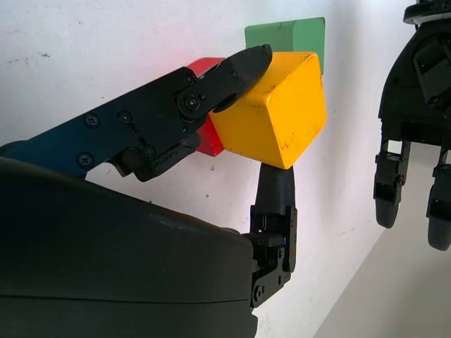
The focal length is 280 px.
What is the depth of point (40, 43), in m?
0.139
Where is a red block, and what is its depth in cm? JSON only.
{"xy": [210, 146], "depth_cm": 17.9}
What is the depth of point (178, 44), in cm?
19.1
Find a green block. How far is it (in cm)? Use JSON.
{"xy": [298, 35], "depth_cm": 19.0}
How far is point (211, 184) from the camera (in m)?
0.250
